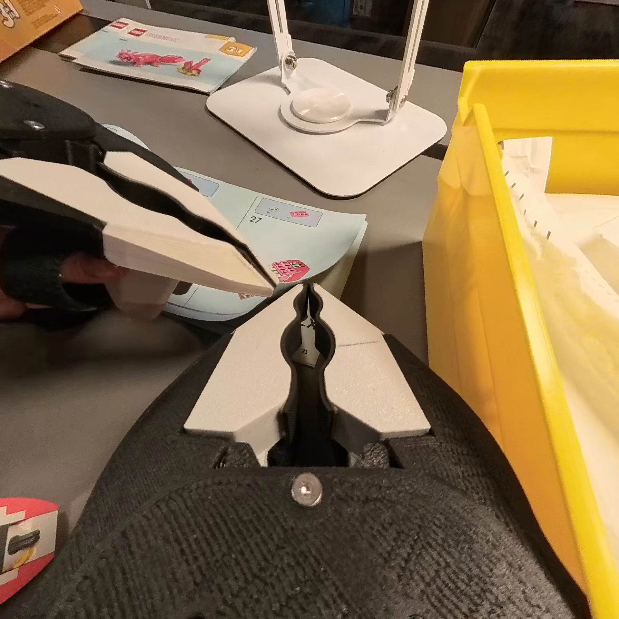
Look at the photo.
Depth estimate for pixel x=275, y=146, please. Answer: 0.251 m.
Which is the more faraway one, pixel x=554, y=33 or pixel x=179, y=0? Answer: Pixel x=179, y=0.
Is pixel x=318, y=67 nearer to the point the photo was taken from than pixel x=93, y=463? Answer: No.
Is pixel x=184, y=228 farther from the camera than pixel x=64, y=521, or is it the other way around? Answer: Pixel x=64, y=521.
